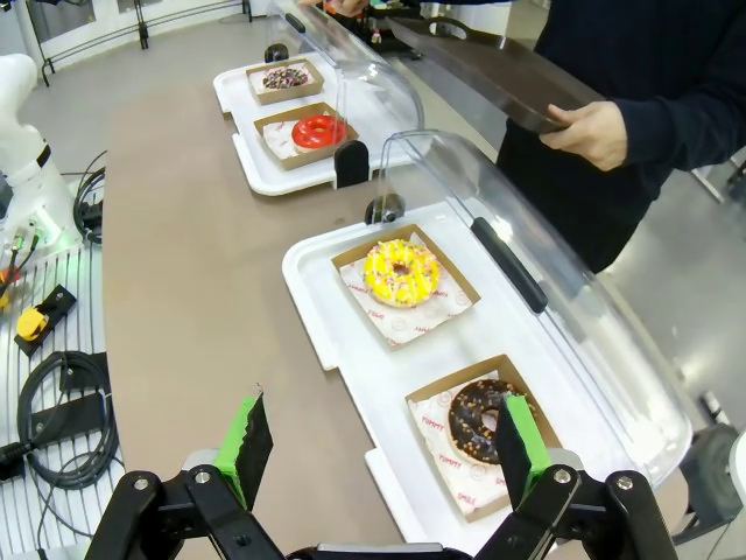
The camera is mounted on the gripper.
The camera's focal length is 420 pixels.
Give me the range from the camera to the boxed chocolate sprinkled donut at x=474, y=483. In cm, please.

39.1 cm

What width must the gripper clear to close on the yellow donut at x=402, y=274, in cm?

9.1 cm

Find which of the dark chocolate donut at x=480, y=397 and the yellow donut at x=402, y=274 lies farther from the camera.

the yellow donut

